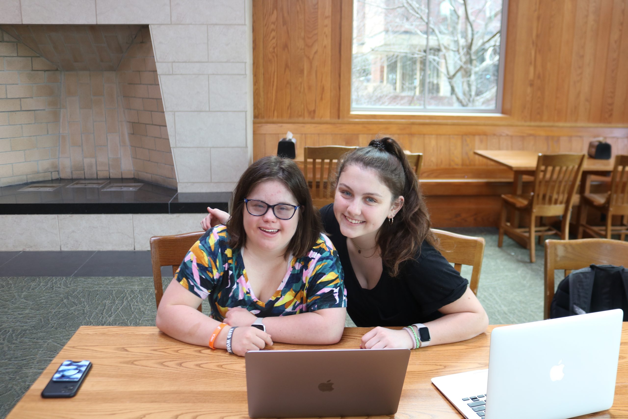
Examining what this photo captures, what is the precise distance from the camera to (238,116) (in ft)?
13.0

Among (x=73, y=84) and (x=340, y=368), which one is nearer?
(x=340, y=368)

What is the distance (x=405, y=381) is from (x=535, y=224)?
13.8ft

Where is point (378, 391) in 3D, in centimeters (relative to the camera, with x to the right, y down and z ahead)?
(13, 36, 102)

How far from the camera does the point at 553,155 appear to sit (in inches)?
149

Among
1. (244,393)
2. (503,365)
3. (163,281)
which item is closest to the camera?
(503,365)

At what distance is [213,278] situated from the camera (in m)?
1.46

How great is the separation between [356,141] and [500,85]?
158cm

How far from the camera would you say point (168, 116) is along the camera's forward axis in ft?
12.9

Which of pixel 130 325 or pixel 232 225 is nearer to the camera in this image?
pixel 232 225

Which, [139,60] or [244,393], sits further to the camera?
[139,60]

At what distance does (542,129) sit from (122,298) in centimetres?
417

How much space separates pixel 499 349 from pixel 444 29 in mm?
4734

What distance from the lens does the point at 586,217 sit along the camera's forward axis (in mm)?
4684

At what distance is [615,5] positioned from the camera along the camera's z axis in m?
4.93

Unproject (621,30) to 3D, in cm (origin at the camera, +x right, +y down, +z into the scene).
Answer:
(297, -173, 498)

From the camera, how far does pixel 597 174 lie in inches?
194

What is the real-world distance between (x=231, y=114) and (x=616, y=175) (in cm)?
302

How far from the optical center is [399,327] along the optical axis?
4.69 ft

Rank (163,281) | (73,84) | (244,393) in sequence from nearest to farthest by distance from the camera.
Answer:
(244,393), (163,281), (73,84)

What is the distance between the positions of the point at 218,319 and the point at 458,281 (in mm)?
711

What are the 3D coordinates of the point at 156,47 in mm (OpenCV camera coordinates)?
(-1152, -1186, 3777)

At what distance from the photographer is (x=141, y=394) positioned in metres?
1.11
